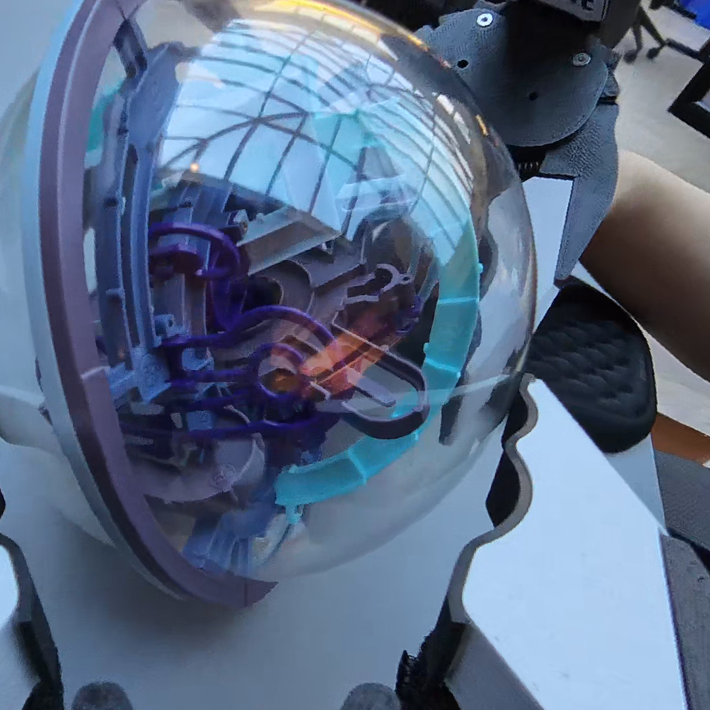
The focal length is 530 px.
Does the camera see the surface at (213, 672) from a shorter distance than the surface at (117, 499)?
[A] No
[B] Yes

A

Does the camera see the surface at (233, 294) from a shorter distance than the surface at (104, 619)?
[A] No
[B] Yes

B

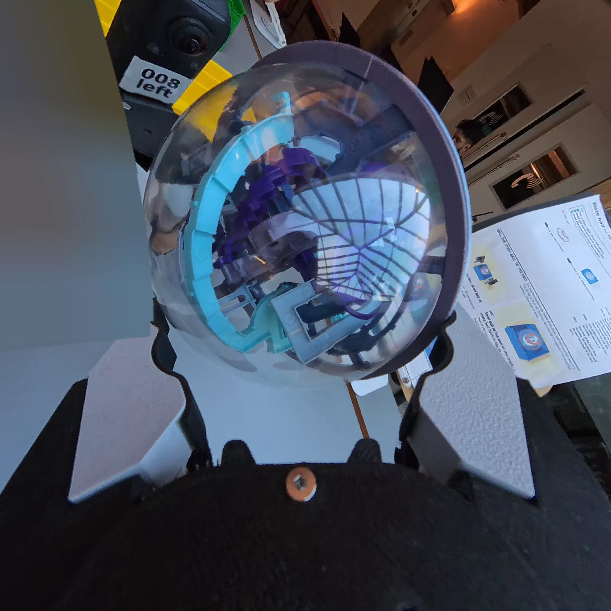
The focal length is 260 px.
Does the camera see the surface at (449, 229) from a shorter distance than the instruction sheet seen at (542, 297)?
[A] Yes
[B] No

A

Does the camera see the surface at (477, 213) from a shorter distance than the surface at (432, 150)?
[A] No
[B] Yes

A

